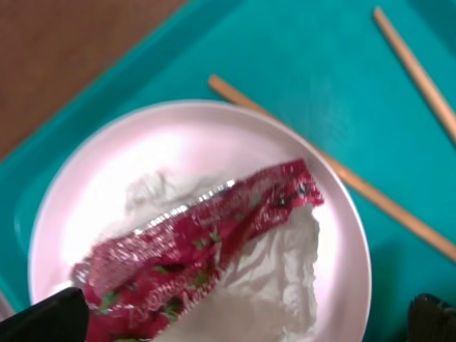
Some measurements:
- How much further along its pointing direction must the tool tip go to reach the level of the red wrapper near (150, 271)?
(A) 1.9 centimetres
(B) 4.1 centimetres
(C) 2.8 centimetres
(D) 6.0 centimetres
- (D)
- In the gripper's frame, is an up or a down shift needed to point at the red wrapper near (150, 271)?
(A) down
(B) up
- (A)
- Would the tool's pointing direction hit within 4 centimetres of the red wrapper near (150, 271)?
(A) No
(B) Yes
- (A)
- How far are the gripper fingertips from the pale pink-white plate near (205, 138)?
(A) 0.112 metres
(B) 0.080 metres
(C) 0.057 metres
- (A)
